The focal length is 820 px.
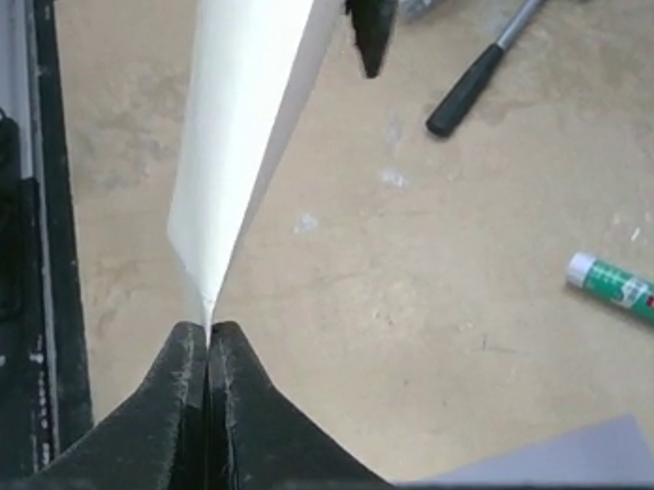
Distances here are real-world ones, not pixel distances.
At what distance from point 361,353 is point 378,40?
15.65 inches

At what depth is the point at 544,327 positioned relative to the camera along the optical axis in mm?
521

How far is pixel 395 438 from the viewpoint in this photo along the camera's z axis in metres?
0.51

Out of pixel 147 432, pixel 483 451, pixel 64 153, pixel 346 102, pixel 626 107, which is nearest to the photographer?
pixel 147 432

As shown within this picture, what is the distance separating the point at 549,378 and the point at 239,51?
40.5cm

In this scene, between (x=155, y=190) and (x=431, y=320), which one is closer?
(x=431, y=320)

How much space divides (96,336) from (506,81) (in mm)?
352

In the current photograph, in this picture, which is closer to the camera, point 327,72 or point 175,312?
point 175,312

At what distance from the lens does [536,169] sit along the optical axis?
0.57 meters

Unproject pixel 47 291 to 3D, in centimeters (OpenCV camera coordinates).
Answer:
(-21.8, 3.7, 61.3)

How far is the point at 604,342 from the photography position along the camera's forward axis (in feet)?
1.67

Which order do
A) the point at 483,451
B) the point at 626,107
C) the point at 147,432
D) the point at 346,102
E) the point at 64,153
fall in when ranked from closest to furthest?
1. the point at 147,432
2. the point at 483,451
3. the point at 626,107
4. the point at 346,102
5. the point at 64,153

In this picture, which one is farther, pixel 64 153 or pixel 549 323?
pixel 64 153

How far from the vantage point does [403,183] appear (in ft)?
1.94

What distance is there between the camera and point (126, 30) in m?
0.73

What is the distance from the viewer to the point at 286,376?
0.54 m

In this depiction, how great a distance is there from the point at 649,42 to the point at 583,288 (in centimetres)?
19.6

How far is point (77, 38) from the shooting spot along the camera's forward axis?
743 millimetres

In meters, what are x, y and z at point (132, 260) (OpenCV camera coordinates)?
(-0.150, 0.012, 0.613)

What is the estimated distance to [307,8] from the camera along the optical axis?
140 millimetres

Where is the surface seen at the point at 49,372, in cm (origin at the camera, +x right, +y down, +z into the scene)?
(-20.5, 9.5, 58.1)

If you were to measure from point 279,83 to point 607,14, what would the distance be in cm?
54.4

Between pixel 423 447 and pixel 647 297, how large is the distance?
0.511ft
